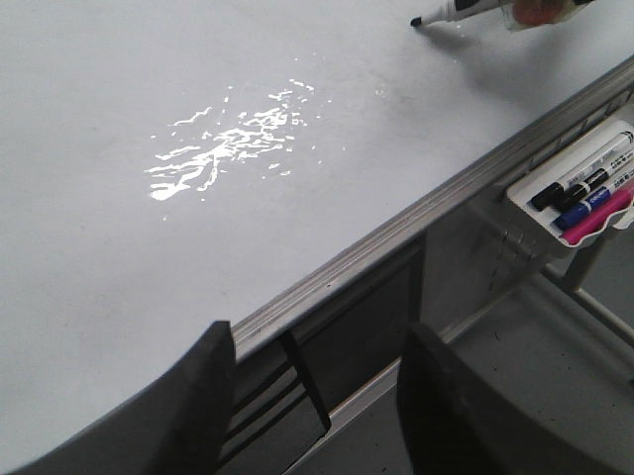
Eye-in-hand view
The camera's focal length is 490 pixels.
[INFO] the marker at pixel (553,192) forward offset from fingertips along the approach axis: 14.6 in
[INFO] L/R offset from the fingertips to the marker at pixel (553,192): 9.5 in to the right
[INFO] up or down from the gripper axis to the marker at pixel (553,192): down
